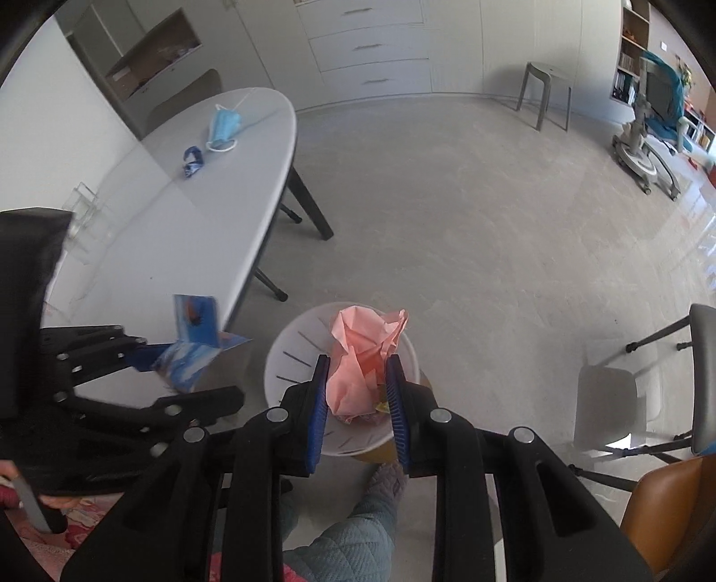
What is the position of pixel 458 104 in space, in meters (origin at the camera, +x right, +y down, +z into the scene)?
(0.724, -1.355, 1.526)

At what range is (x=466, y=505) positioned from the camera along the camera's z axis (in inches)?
1.71

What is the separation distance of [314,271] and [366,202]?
1.367ft

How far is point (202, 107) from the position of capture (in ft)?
2.027

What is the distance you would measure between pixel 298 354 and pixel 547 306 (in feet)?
2.964

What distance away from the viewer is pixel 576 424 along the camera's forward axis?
0.658m

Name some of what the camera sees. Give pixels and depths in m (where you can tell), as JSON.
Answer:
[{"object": "grey stool", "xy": [544, 92]}, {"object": "crumpled pink paper", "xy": [363, 354], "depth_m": 0.119}, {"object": "orange seat", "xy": [662, 506]}, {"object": "small blue wrapper", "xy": [193, 162], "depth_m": 0.374}, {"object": "white table", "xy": [179, 215], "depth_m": 0.335}, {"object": "clear holder", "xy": [85, 211]}]

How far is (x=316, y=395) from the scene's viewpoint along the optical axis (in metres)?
0.091

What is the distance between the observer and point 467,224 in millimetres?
1086

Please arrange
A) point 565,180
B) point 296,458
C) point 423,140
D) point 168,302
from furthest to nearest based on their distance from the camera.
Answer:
point 423,140
point 565,180
point 168,302
point 296,458

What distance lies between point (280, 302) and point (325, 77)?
67.18 inches

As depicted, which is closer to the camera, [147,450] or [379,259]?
[147,450]

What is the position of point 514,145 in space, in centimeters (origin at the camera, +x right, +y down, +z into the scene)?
(92.9, -88.5, 125.6)

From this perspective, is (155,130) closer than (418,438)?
No

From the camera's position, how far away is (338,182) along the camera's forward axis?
1360mm

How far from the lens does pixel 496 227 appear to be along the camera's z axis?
1050 millimetres

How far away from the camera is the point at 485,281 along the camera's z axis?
37.96 inches

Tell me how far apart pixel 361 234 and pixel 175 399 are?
1120 millimetres
